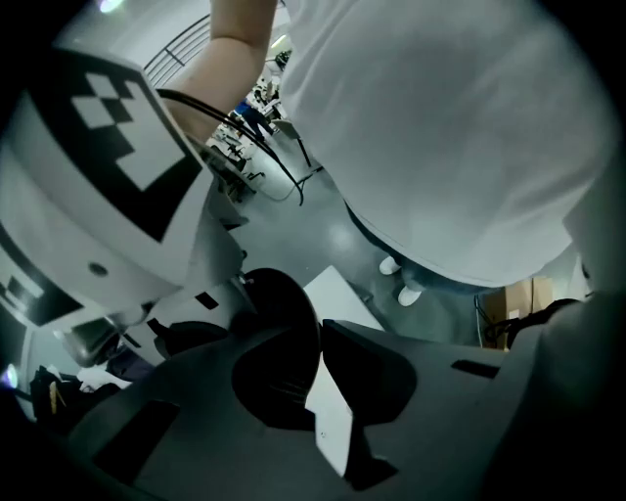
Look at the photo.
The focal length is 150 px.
lens-to-pixel (345, 220) distance: 1.39 m
pixel (233, 189) depth estimate: 2.60 m
lens-to-pixel (252, 262) distance: 1.68 m
pixel (331, 242) z distance from camera: 1.36 m
pixel (312, 181) depth estimate: 1.82 m
straight-line distance pixel (312, 181) to pixel (252, 262): 1.27 m
pixel (233, 189) to pixel (345, 220) straight line: 2.44 m
